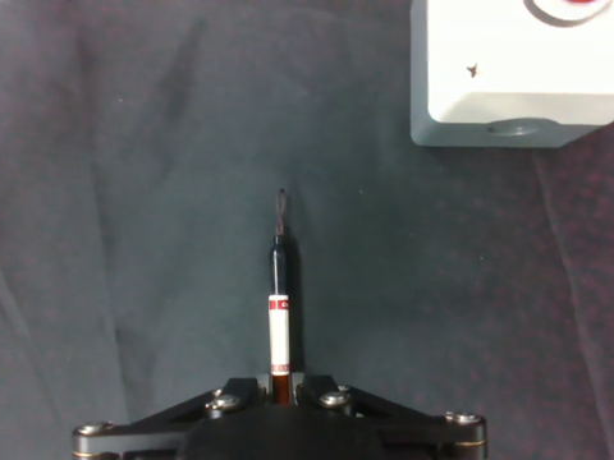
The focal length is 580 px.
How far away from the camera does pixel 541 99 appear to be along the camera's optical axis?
0.21 metres

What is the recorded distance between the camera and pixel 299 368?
0.27 meters

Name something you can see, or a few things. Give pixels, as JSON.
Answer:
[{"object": "brush", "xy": [276, 294]}]

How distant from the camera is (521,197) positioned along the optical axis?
0.924 feet

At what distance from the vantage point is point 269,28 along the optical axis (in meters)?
0.29

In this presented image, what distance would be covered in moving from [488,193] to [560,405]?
0.10 metres

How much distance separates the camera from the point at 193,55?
0.29 meters

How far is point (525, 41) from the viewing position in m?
0.20

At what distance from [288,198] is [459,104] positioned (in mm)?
96

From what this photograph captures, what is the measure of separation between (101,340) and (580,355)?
224 millimetres

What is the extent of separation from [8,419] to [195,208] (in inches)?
5.15

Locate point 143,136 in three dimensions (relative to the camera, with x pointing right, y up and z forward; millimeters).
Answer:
(-80, 46, 282)

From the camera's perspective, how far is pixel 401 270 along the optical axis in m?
0.28

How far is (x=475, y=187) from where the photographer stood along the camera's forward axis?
282 mm

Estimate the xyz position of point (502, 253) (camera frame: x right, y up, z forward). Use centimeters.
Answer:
(9.3, -1.1, 27.9)
